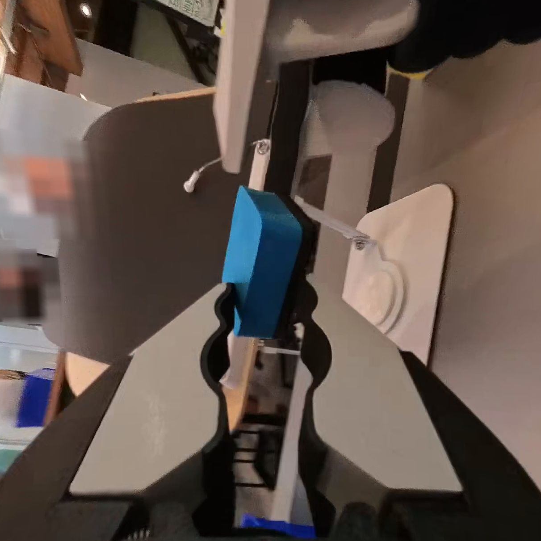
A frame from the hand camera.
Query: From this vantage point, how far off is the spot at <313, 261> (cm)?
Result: 60.3 centimetres
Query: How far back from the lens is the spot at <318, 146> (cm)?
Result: 19.4 centimetres
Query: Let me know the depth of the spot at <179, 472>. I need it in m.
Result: 0.061 metres
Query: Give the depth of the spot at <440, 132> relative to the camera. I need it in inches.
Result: 15.1 inches
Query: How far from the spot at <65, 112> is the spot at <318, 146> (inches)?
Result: 199.1 inches
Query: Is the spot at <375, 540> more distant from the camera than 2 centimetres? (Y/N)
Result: Y
